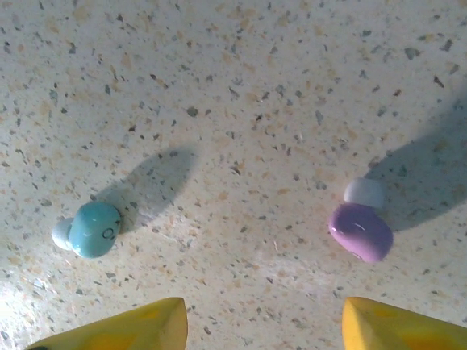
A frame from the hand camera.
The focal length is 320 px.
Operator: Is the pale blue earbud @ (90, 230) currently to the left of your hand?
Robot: yes
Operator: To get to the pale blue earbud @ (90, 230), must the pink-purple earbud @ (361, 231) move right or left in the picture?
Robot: left
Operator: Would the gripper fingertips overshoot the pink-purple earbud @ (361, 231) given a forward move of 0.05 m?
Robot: yes
